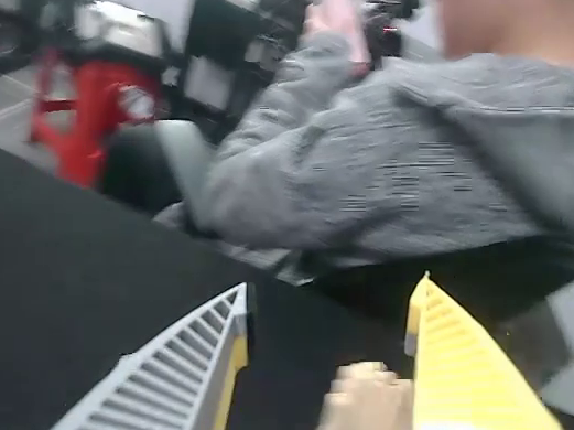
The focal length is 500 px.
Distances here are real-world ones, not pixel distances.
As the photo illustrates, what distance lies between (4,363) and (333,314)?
0.281 m

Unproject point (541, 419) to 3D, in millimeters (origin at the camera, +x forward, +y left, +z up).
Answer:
(81, -40, -32)

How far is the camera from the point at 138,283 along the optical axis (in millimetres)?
432

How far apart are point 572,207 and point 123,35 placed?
128.8 cm

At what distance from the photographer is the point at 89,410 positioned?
0.083 metres

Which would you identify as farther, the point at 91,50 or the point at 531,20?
the point at 91,50

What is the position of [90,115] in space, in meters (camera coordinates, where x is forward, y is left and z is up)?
(1.420, 0.558, 0.284)

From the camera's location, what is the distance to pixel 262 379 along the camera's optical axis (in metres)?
0.406

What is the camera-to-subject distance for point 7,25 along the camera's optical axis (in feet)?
6.960

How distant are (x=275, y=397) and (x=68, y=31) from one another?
1268 mm

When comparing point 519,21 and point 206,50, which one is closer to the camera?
point 519,21

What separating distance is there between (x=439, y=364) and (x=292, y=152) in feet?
1.246

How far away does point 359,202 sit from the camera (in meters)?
0.435

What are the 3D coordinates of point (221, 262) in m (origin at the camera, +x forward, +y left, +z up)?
(0.490, 0.064, -0.047)

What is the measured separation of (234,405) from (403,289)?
8.37 inches

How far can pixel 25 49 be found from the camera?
1.997m

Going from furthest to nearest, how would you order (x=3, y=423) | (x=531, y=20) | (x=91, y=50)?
1. (x=91, y=50)
2. (x=531, y=20)
3. (x=3, y=423)

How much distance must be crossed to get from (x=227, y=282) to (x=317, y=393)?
0.129m

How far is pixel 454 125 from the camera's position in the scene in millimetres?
389

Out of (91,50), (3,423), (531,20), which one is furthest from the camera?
(91,50)

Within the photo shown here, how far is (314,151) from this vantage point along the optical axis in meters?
0.452

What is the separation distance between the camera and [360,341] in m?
0.480

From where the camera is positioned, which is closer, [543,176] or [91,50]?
[543,176]
